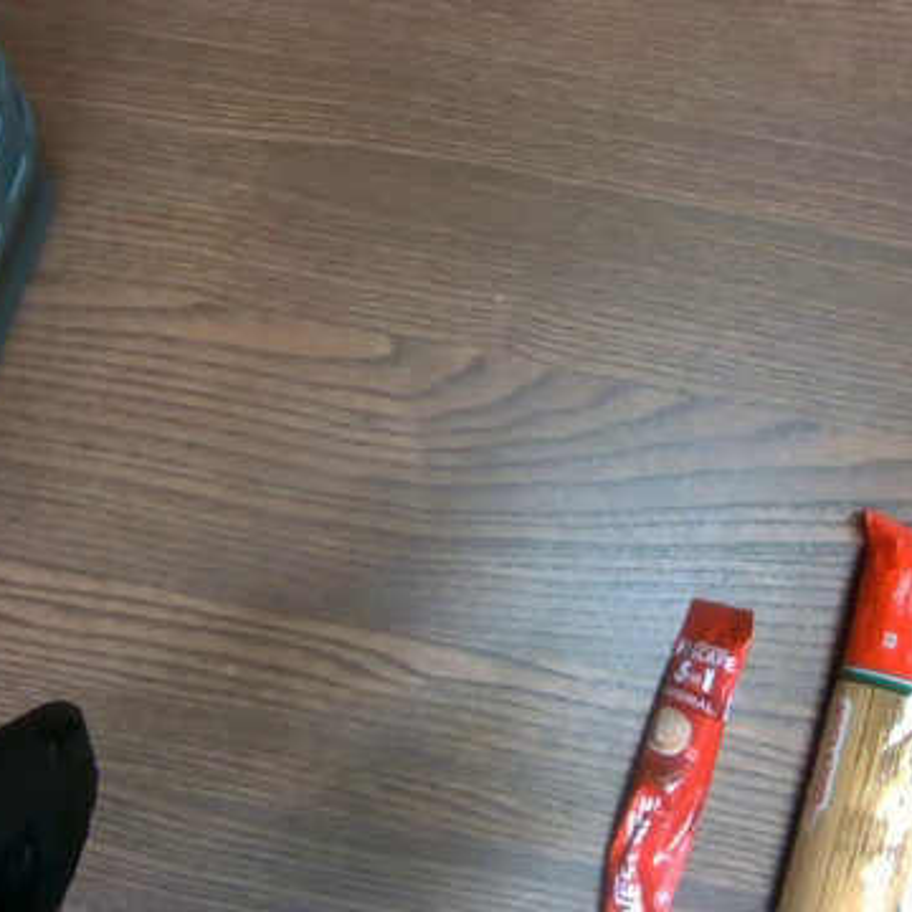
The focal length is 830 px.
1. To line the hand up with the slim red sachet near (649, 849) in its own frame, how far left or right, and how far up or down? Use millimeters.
The gripper should go 50 mm right and 192 mm down.
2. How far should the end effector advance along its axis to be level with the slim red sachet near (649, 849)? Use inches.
Around 5.5 in forward.
